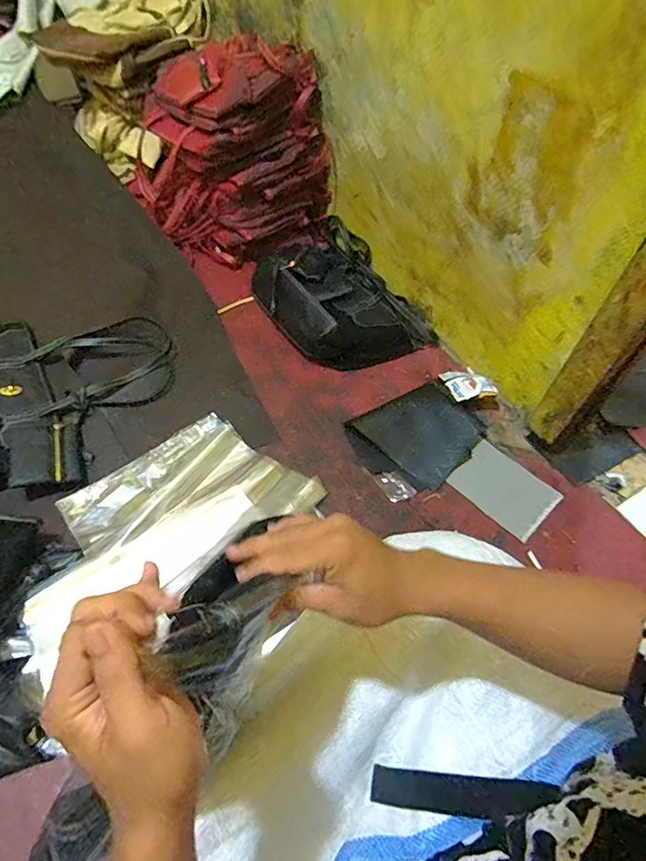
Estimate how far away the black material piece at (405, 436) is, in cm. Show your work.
Endpoints: (366, 469), (475, 415)
True size ≈ 22.2 cm
Size in pixels = √((475 - 366)² + (469 - 415)²) = 122 px
Focal length ≈ 490 px
Depth = focal length × true size / size in pixels = 490 × 22.2 / 122 = 89.2 cm
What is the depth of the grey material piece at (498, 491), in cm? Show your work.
Endpoints: (466, 461), (544, 520)
True size ≈ 17.2 cm
Size in pixels = √((544 - 466)² + (520 - 461)²) = 98 px
Depth = focal length × true size / size in pixels = 490 × 17.2 / 98 = 86.0 cm
